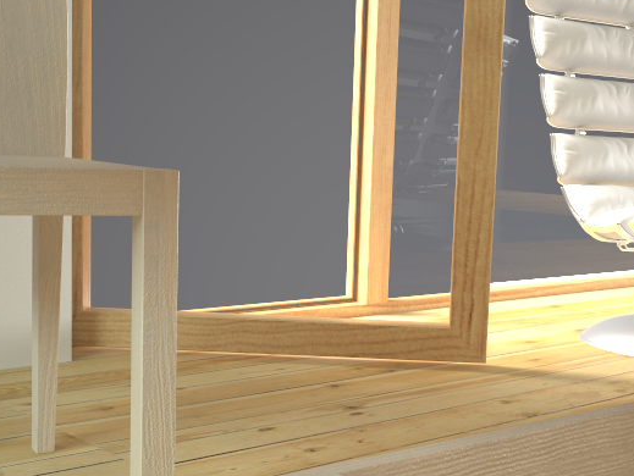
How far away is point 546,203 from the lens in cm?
347

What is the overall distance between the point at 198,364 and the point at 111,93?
0.59 metres

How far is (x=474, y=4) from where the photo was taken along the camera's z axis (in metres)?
2.23

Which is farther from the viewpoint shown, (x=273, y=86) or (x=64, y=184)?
(x=273, y=86)

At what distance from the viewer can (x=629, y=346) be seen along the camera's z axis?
2.53 m

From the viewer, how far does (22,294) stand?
2.21m

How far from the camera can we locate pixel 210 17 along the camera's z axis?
230 cm

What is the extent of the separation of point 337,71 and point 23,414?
3.07ft

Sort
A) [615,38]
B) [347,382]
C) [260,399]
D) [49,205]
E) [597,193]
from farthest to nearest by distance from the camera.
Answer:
[615,38] → [597,193] → [347,382] → [260,399] → [49,205]

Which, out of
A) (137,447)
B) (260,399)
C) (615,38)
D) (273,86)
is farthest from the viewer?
(615,38)

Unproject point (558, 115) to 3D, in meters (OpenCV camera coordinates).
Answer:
(0.62, -0.31, 2.73)

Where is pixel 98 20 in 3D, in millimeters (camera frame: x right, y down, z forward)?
(-446, -448, 2323)

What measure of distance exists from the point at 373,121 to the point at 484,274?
0.40m

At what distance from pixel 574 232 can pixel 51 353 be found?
2335 millimetres

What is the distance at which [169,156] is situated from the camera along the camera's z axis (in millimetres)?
2335

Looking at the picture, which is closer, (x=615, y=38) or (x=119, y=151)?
(x=119, y=151)

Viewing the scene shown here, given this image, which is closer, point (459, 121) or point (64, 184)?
point (64, 184)

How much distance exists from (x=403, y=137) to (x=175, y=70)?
0.49 meters

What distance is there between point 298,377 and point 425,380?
10.1 inches

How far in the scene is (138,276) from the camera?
1231 millimetres

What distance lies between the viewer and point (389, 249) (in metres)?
2.31

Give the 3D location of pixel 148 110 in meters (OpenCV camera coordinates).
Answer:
(-0.35, -0.27, 2.33)

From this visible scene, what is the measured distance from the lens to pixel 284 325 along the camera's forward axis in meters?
2.33
